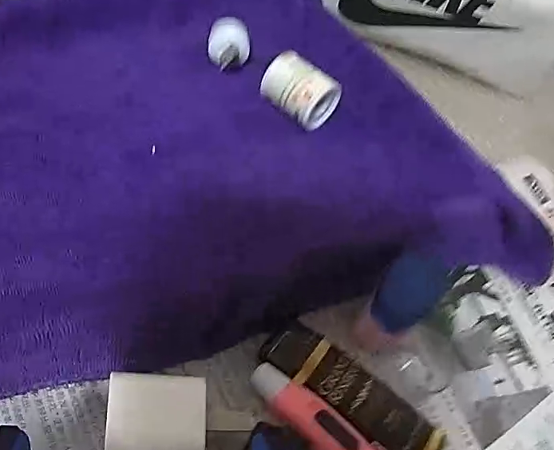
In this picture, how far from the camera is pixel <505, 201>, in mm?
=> 211 millimetres
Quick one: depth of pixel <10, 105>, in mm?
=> 216 millimetres
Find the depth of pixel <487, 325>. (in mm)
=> 215 millimetres
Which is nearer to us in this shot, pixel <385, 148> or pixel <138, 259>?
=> pixel <138, 259>
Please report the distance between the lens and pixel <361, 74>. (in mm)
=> 269 millimetres
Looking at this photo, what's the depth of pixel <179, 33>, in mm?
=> 280 millimetres
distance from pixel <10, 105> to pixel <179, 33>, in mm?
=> 113 millimetres
